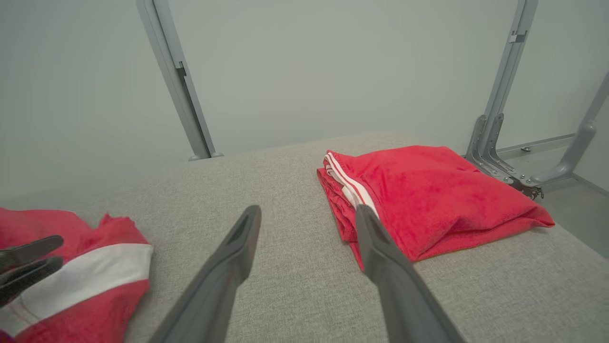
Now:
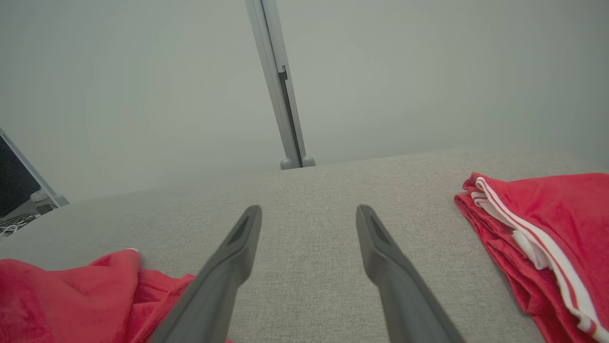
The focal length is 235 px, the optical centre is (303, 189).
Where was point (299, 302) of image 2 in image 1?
[172, 265]
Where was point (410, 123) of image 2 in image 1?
[309, 119]
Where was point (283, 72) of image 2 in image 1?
[181, 68]
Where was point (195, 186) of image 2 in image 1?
[79, 184]
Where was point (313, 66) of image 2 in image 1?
[212, 63]
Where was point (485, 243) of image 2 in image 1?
[329, 200]
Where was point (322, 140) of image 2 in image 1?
[230, 136]
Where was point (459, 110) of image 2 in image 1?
[347, 108]
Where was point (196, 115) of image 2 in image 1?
[83, 111]
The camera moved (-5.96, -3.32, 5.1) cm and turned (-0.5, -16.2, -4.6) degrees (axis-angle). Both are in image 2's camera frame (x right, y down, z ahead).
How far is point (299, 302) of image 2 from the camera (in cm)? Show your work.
Match in image 1: (172, 265)
Lens distortion: small
Corrected for the turn = (172, 265) rotated by (0.5, 16.2, 4.6) degrees = (244, 248)
Parallax in x = 244 - 299 = -55 px
Pixels from centre = 244 - 303 = -59 px
Depth = (focal length * move right - pixels from centre * move ahead) / parallax = (235 * (-5.96) - (-59) * 5.1) / (-55) = (-1400.6 - (-300.9)) / (-55) = -1099.7 / (-55) = 20.0 cm
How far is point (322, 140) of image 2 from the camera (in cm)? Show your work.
Match in image 1: (230, 136)
Lens distortion: small
Corrected for the turn = (230, 136) rotated by (0.5, 16.2, 4.6) degrees = (303, 133)
Parallax in x = 303 - 322 = -19 px
Pixels from centre = 303 - 303 = 0 px
Depth = (focal length * move right - pixels from centre * move ahead) / parallax = (235 * (-5.96) - 0 * 5.1) / (-19) = (-1400.6 - 0) / (-19) = -1400.6 / (-19) = 73.7 cm
